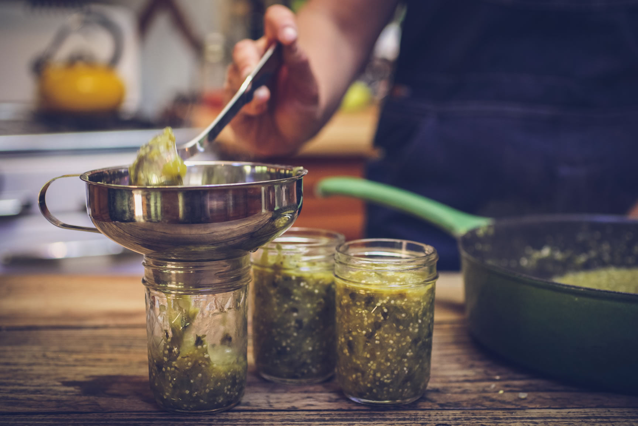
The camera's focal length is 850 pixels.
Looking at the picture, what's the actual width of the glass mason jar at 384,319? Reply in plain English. It measures about 6.5 cm.
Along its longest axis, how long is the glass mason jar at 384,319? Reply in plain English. I'd say 11.1 cm.
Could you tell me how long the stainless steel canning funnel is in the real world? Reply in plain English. It's 16.0 cm long.
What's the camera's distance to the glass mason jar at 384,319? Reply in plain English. 57.1 cm.
